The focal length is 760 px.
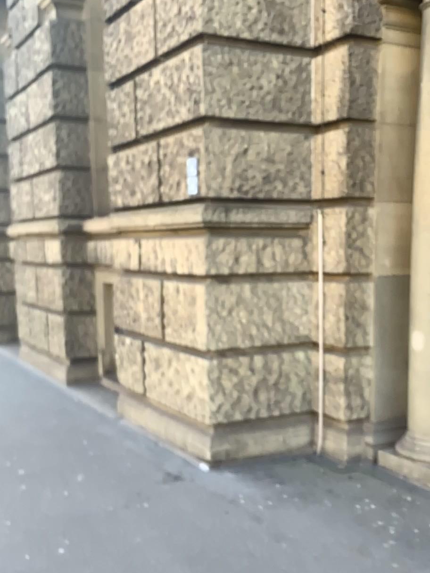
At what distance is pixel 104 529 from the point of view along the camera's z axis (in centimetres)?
397

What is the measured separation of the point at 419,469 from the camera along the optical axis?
4558 mm

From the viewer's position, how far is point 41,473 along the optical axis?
193 inches

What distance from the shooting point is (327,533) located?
12.7 feet

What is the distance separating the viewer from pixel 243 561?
140 inches
